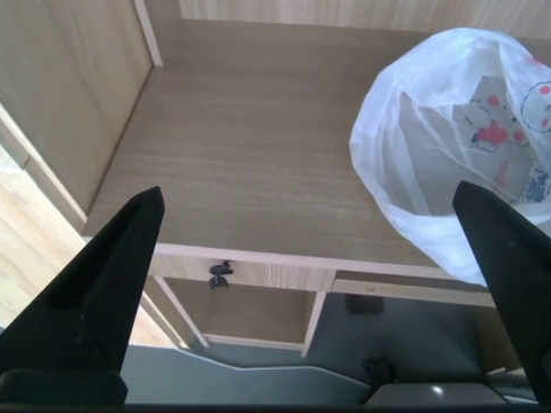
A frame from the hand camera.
Prompt: Does the shopping bag near [466, 137] fall at a range of less than 1 meter from the camera? True or false?
Response: True

Prompt: How much distance separates the camera from point [331, 82] (m)? Digits only.
Response: 0.609

Prompt: Estimate how far from the lens point [222, 203] is. Answer in m. Digits only.
Response: 0.471

Prompt: Find the depth of point [268, 378]. Answer in m. Digits only.
Response: 1.019

Prompt: Tell me the distance from the viewpoint to point [78, 70]. Answer in m. Digits only.
Response: 0.422

Prompt: Camera-to-point [277, 155] range (m)? Digits only.
Response: 0.517

Prompt: If you stretched a string from point [268, 378] straight to the shopping bag near [466, 137], how long would it be (m)? Digits only.
Response: 0.801

